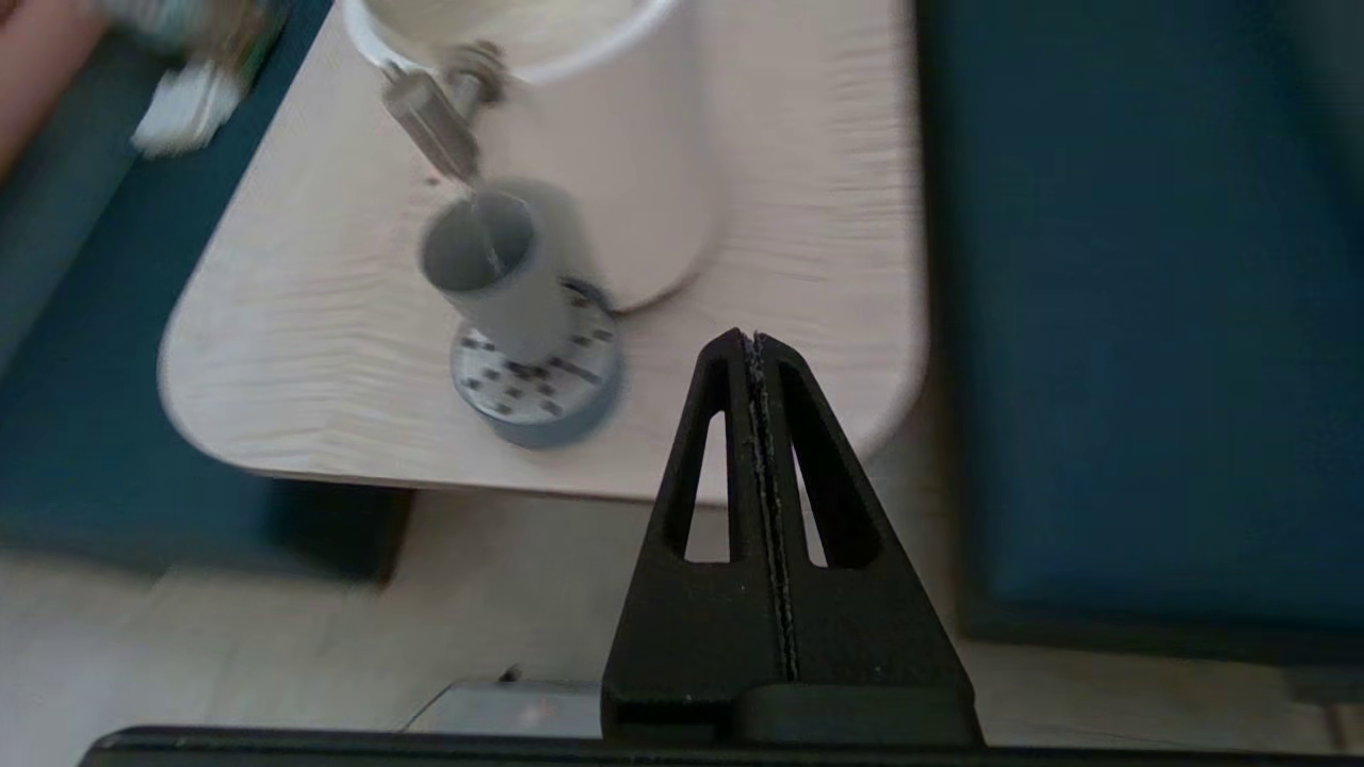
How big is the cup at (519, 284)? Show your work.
Real size ~ 11.8 cm
Endpoints: (445, 210), (570, 335)
Size in pixels = sqrt((570 - 445)**2 + (335 - 210)**2) = 177 px
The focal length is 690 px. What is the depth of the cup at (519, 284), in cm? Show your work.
Depth = focal length * real size / size in pixels = 690 * 11.8 / 177 = 46.0 cm
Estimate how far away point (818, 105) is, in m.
0.65
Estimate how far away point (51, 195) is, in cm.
108.0
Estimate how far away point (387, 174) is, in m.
0.68
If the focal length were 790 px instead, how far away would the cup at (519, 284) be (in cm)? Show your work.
Depth = focal length * real size / size in pixels = 790 * 11.8 / 177 = 52.7 cm
